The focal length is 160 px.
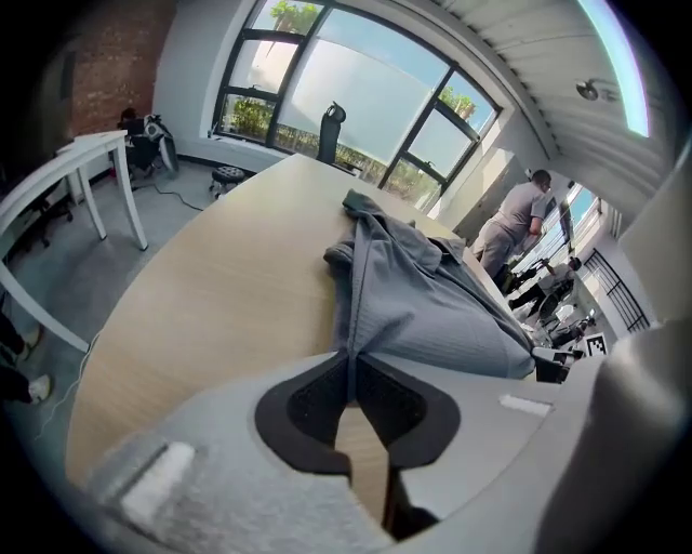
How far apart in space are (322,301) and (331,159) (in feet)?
5.777

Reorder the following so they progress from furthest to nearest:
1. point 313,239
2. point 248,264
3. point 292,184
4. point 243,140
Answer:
point 243,140
point 292,184
point 313,239
point 248,264

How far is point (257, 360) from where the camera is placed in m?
0.109

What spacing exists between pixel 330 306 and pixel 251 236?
134mm

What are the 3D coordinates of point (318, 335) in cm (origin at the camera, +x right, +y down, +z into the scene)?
(-2.7, 5.9, 14.4)

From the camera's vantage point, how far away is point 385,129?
1665 mm

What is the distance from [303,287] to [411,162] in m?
2.530

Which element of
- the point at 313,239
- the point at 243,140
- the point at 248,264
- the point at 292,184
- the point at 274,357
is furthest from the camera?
the point at 243,140

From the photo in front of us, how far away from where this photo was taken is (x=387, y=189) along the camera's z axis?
2286 mm

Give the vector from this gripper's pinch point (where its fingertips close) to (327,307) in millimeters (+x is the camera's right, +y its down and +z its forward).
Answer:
(-30, -16, 59)

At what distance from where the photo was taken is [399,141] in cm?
176.5

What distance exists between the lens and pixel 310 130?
5.471 feet

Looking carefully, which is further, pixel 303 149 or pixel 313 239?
pixel 303 149

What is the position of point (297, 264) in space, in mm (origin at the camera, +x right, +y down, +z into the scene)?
(-61, -10, 193)

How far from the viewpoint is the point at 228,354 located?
0.332 ft

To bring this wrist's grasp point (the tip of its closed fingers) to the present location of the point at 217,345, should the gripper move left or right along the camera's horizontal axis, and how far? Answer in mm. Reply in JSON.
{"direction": "left", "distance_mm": 109}

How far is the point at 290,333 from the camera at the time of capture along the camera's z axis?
0.136 m

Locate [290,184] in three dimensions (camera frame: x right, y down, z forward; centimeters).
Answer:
(-13.2, -20.2, 33.6)

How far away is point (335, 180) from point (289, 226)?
14.06 inches

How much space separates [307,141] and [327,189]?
6.878ft

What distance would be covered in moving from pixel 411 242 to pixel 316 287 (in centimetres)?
18.6

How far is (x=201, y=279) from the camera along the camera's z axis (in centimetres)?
12.5

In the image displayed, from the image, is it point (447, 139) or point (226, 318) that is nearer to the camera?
point (226, 318)

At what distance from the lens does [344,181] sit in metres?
0.529

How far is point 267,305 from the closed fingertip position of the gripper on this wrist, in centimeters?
9.3

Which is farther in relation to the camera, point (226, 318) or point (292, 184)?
point (292, 184)
